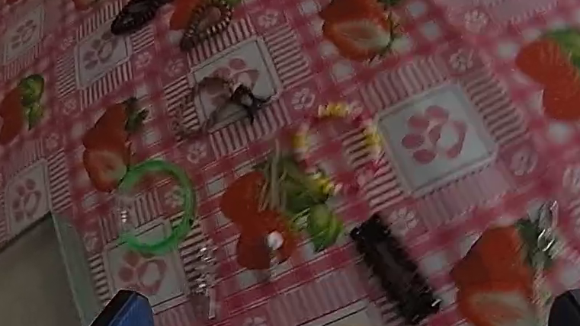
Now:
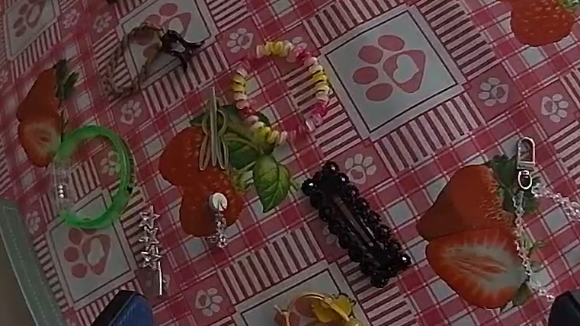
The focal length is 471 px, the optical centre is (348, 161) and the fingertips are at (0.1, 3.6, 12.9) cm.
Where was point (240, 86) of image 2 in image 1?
[301, 140]
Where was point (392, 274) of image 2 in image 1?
[423, 316]
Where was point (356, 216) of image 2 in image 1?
[395, 263]
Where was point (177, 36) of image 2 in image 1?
[246, 90]
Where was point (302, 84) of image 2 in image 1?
[356, 143]
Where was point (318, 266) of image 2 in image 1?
[358, 304]
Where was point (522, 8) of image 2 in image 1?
[553, 88]
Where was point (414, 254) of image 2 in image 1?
[444, 300]
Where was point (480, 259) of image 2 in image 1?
[501, 306]
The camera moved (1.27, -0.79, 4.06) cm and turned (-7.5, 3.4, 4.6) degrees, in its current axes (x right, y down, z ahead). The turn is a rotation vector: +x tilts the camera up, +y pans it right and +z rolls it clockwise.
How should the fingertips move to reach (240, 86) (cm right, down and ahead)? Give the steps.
Match in image 1: (301, 140)
Lens distortion: too large to triangulate
Depth ≈ 30.3 cm
Right of the camera ≈ -7.2 cm
Down from the camera ≈ -5.0 cm
Offset = (right, down, depth) - fingertips = (-7.2, -5.0, 30.3) - (0.1, 3.6, 12.9) = (-7.3, -8.6, 17.4) cm
Is that point where the fingertips would close? no
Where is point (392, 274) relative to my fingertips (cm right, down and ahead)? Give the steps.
Match in image 1: (423, 316)
Lens distortion: too large to triangulate
Depth ≈ 26.8 cm
Right of the camera ≈ 2.6 cm
Down from the camera ≈ 6.6 cm
Offset = (right, down, depth) - fingertips = (2.6, 6.6, 26.8) - (0.1, 3.6, 12.9) = (2.5, 3.0, 13.9) cm
Is that point where the fingertips would close? no
